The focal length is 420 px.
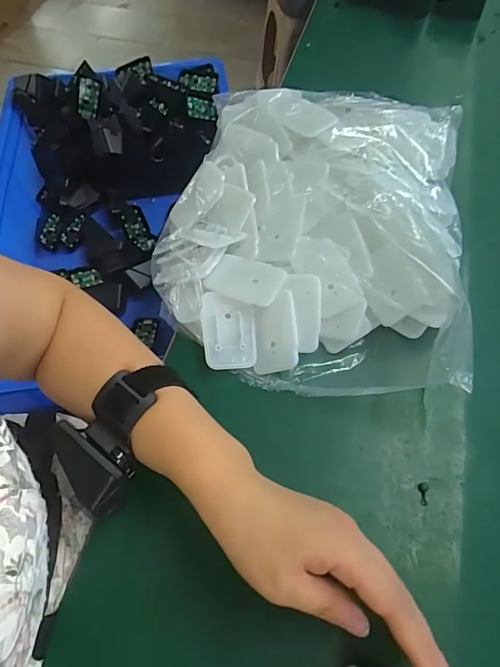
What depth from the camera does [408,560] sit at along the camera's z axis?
277mm

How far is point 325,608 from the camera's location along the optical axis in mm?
227

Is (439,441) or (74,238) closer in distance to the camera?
(439,441)

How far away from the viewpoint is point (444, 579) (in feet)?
0.89

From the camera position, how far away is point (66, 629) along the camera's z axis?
26.7cm

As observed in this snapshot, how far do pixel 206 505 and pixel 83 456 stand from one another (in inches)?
3.72

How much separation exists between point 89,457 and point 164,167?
58.4cm

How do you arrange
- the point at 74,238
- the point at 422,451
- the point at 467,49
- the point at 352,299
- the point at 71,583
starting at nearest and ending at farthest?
the point at 71,583, the point at 422,451, the point at 352,299, the point at 467,49, the point at 74,238

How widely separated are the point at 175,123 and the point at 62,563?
0.65 metres

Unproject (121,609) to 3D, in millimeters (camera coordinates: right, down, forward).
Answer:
(-85, 182, 277)

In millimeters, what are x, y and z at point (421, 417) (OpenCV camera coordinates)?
(134, 66, 328)

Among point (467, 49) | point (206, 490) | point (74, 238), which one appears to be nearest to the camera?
point (206, 490)

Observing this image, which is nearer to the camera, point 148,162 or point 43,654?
point 43,654

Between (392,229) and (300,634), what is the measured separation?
1.000 ft

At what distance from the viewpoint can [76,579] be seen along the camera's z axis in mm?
282

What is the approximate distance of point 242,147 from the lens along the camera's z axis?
428 millimetres

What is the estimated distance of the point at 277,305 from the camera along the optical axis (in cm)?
34.9

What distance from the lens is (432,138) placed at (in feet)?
1.37

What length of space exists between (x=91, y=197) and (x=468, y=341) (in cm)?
67.9

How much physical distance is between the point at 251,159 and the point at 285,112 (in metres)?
0.06

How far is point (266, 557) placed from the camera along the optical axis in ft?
0.70

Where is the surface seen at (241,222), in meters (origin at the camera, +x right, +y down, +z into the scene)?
(-0.008, -0.102, 0.388)

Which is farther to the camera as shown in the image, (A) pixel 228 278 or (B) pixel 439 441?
(A) pixel 228 278
